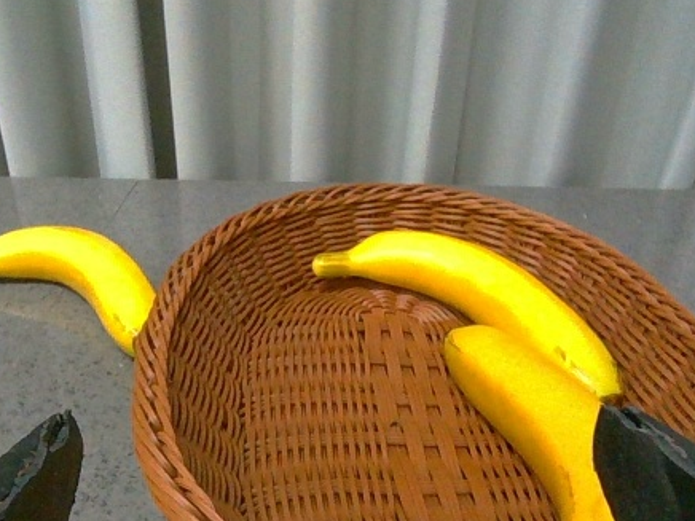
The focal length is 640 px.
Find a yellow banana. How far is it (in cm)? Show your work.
Location: (463, 274)
Endpoints: (359, 243), (608, 351)
Apparent span = √((608 - 359)² + (351 - 243)²) = 271 px
Real span ≈ 16.1 cm
Depth = focal length × real span / apparent span = 640 × 16.1 / 271 = 38.0 cm
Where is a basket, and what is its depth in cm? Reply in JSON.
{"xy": [318, 459], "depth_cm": 29.2}
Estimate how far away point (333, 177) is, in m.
0.658
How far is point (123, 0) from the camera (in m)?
0.563
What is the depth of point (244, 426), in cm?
30.9
